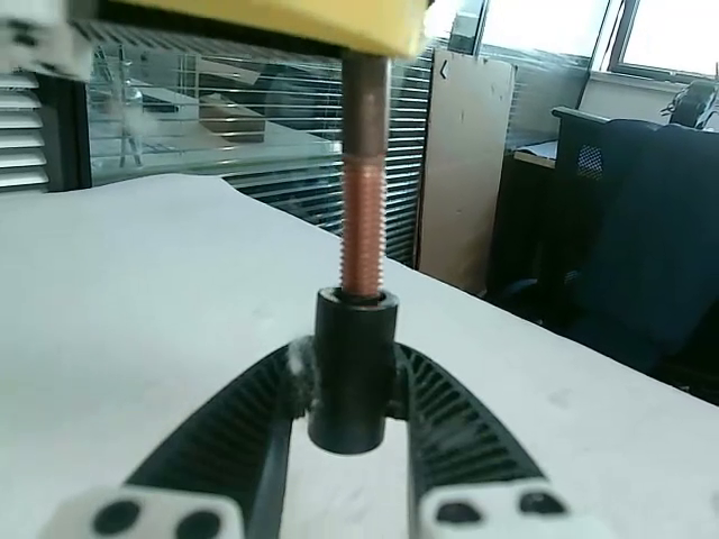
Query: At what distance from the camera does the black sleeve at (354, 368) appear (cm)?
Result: Roughly 11.7 cm.
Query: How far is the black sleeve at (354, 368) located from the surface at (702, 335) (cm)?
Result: Estimated: 64.7 cm.
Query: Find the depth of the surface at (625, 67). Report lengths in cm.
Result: I'd estimate 253.7 cm.
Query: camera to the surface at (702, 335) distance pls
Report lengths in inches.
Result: Roughly 24.3 in from the viewpoint.
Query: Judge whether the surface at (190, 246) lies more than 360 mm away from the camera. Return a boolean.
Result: True
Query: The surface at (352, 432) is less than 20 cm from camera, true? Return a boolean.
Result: True
